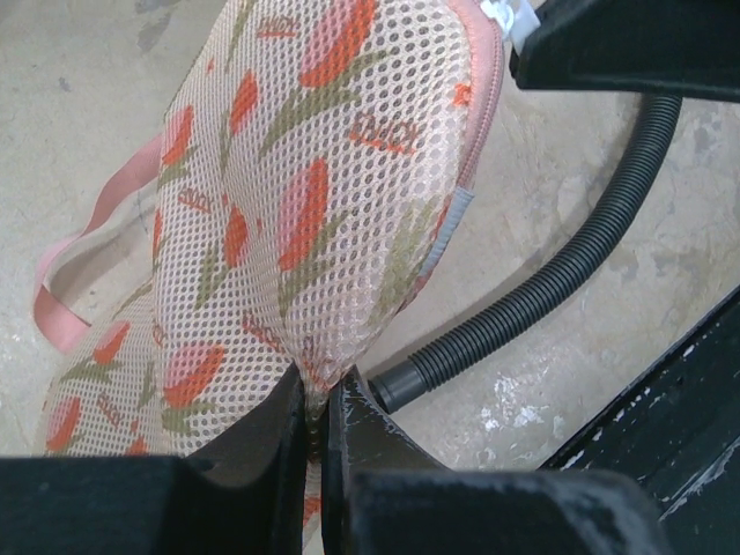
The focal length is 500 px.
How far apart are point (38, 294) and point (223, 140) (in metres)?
0.190

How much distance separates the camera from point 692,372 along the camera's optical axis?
0.334m

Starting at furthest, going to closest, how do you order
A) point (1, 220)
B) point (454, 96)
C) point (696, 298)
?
point (696, 298) > point (1, 220) > point (454, 96)

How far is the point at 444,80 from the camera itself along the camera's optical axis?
0.112 metres

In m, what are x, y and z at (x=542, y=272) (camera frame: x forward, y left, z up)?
(0.313, -0.107, 0.003)

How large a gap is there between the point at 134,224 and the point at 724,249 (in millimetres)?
401

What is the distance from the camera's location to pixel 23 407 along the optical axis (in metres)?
0.266

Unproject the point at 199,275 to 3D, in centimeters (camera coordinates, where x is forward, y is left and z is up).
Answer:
(16.6, 5.8, 0.1)

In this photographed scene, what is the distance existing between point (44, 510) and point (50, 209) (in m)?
0.313

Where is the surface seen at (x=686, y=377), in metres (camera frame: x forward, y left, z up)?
(0.333, -0.209, -0.066)

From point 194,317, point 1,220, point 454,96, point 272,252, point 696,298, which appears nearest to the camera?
point 454,96

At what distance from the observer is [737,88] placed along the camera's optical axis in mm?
122

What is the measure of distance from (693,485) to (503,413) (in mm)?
129

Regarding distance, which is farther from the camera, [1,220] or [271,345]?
[1,220]

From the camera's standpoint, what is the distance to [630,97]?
1.220 feet

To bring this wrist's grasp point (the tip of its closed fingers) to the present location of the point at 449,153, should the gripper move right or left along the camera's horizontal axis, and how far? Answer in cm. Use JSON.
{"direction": "right", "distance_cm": 3.1}

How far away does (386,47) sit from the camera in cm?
12.0

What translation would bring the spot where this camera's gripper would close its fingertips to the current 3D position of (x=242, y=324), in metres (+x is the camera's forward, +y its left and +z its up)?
(0.002, 0.026, 0.012)

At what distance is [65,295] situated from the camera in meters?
0.281

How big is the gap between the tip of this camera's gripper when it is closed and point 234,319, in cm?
3.2

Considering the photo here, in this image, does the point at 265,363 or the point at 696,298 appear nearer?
the point at 265,363

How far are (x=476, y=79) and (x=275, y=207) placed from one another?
6.1 centimetres

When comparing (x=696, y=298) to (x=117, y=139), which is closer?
(x=117, y=139)

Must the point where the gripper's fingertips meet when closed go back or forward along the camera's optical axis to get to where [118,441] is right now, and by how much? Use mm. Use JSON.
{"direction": "forward", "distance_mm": 33}

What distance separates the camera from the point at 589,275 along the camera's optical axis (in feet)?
1.027

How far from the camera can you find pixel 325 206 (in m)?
0.124

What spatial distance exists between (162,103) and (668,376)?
37.4cm
